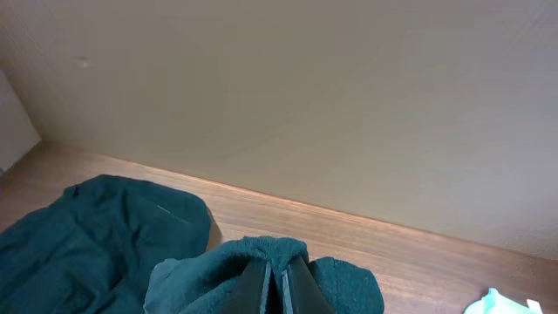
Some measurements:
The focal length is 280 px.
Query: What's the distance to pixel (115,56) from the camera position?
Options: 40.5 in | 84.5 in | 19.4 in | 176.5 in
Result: 19.4 in
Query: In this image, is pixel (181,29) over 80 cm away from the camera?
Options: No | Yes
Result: No
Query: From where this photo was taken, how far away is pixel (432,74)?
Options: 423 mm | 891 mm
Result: 423 mm
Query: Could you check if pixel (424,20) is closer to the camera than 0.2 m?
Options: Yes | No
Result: No
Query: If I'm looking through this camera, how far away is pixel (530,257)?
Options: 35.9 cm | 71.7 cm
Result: 71.7 cm
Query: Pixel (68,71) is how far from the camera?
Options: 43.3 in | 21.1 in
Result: 21.1 in
